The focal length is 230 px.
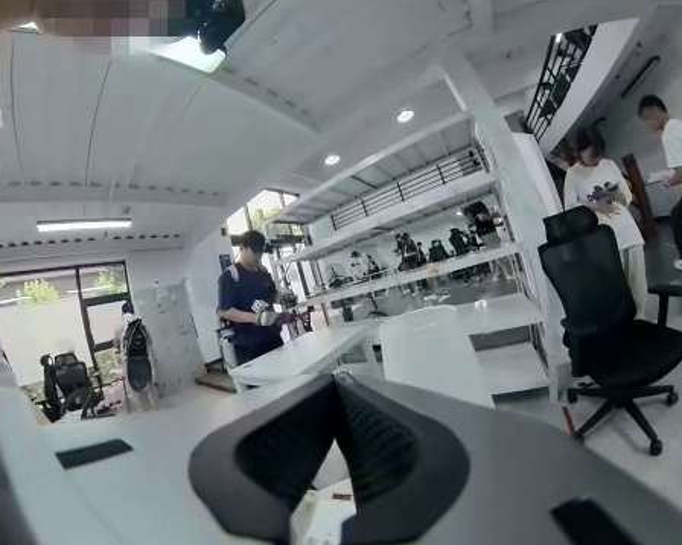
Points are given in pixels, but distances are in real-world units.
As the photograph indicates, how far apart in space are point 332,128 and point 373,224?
1.336 meters

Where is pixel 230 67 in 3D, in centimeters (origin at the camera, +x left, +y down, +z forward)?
(83.9, -156.2, 128.0)

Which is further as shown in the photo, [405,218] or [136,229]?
[136,229]

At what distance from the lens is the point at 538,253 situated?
3.435ft

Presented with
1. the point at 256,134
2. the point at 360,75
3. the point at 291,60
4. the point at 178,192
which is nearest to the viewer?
the point at 291,60

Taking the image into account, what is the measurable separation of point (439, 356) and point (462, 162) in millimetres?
7967

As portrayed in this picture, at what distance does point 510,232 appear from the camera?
153.8 cm

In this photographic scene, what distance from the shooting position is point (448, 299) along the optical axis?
12.395 feet

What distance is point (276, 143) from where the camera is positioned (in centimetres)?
245.0

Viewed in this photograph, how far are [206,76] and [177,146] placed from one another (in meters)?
1.073

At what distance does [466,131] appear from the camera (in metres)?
1.339

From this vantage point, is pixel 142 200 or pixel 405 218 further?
pixel 142 200

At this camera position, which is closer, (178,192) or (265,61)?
(265,61)

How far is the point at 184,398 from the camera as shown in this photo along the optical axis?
2882 mm

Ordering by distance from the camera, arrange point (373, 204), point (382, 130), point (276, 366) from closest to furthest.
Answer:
point (276, 366), point (382, 130), point (373, 204)

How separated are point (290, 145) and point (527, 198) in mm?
2415

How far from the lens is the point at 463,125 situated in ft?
4.048

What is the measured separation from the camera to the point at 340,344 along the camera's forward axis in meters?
1.342

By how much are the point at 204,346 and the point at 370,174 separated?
4306 millimetres

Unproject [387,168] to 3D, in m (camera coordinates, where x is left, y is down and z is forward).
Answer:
(-0.365, -0.808, 1.672)

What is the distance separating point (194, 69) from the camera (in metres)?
1.041

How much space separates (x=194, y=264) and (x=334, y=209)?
3.701 metres

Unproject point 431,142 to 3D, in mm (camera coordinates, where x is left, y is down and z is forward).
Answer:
(-628, -888, 1391)
